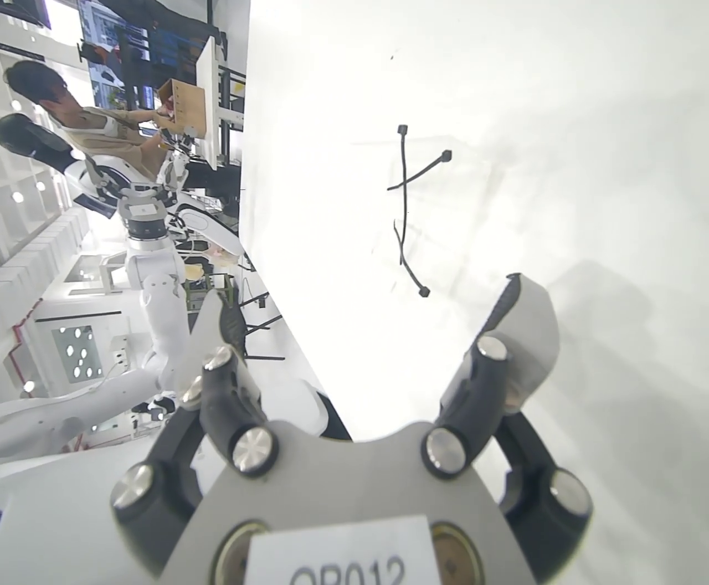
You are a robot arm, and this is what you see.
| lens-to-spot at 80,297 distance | 347.6 cm |
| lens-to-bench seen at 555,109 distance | 11.5 cm |
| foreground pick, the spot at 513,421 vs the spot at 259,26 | the spot at 513,421 |
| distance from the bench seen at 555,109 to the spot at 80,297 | 538.4 cm |
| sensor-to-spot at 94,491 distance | 34.3 cm |
